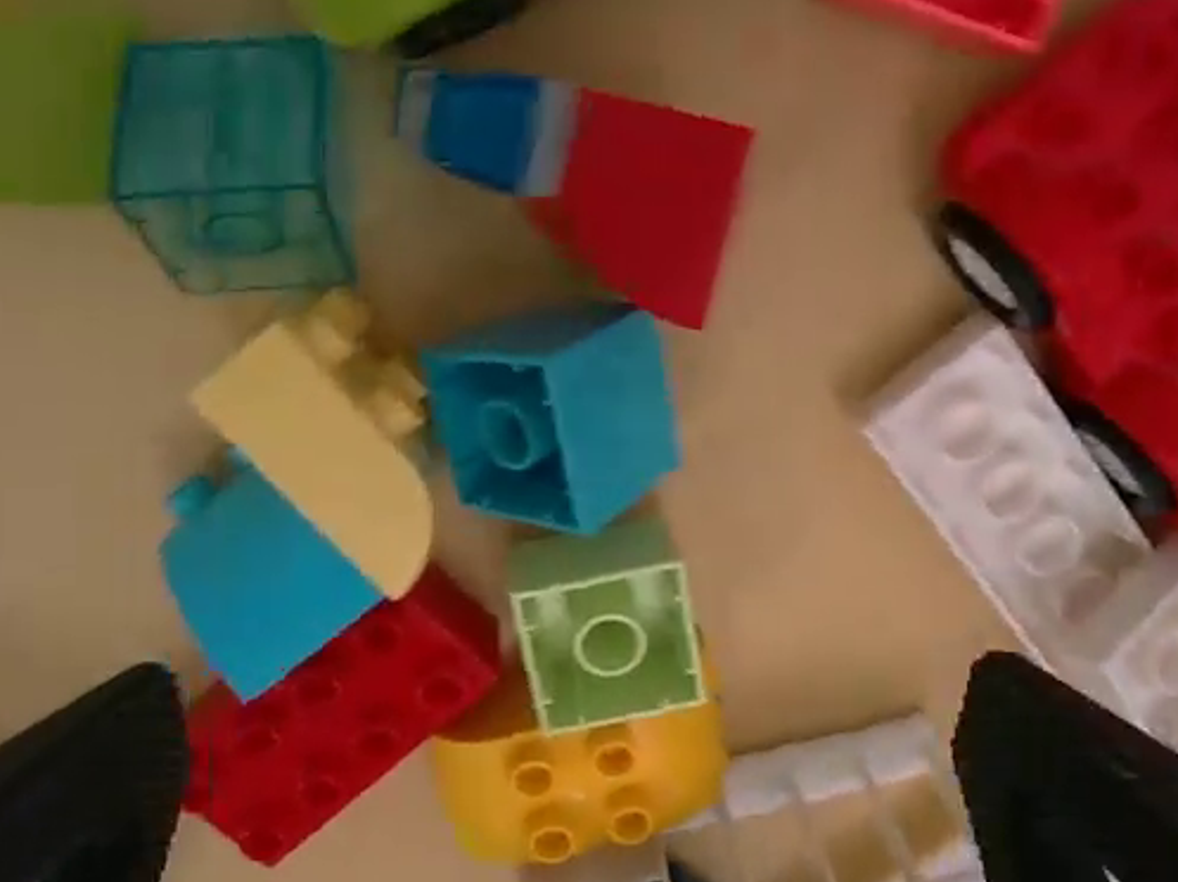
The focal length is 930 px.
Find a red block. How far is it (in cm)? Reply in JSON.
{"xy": [290, 757], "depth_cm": 17.7}
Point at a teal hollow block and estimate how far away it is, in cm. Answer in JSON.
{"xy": [553, 397], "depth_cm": 15.1}
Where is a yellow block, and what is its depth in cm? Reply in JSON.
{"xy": [316, 408], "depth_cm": 15.0}
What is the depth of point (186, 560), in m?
0.167
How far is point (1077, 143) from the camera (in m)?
0.150
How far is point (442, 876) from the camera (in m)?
0.216
